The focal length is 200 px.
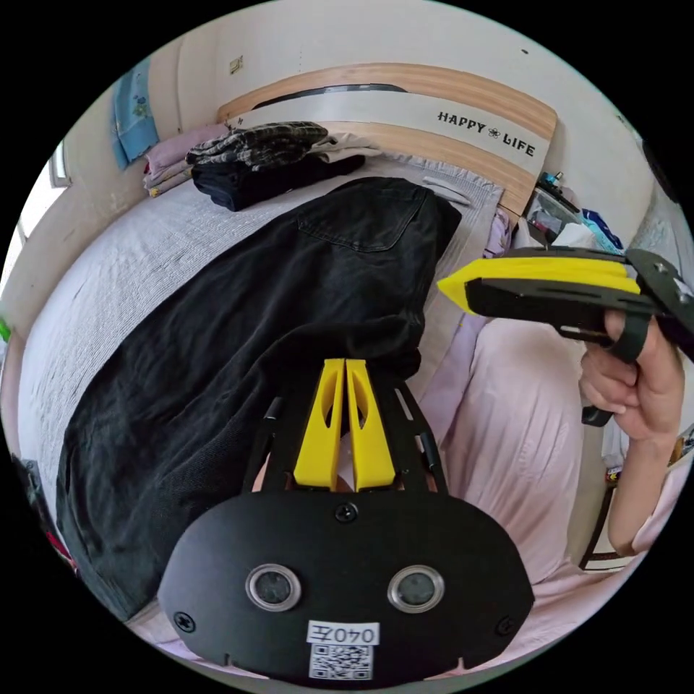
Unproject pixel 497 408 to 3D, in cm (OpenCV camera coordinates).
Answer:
(18.6, 6.7, 20.9)

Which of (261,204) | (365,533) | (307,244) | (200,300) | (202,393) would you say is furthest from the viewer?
(261,204)

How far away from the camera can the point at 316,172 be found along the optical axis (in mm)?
564

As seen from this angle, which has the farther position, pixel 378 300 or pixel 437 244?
pixel 437 244

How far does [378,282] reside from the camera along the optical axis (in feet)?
0.886

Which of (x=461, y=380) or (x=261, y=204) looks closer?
(x=461, y=380)

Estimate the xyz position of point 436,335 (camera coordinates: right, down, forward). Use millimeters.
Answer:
(126, -28, 277)

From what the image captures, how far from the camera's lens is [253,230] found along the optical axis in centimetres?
40.8

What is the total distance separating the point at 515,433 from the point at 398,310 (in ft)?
0.686

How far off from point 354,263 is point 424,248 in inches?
4.82

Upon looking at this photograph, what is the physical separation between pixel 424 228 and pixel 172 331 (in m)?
0.438

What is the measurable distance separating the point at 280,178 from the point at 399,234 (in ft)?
1.640

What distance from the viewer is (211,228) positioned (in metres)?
0.434

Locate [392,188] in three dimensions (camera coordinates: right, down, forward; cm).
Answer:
(9.9, -37.2, 36.1)

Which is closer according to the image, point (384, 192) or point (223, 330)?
point (223, 330)

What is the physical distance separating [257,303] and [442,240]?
0.360m

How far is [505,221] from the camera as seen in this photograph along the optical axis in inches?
22.31

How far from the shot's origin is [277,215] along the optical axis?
44.8cm

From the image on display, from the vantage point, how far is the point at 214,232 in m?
0.421

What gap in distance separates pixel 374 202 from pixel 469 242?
270 millimetres

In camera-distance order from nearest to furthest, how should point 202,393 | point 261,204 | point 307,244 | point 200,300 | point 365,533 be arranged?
point 365,533, point 202,393, point 200,300, point 307,244, point 261,204

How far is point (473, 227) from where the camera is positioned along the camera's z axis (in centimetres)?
47.4

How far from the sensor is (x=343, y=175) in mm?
651
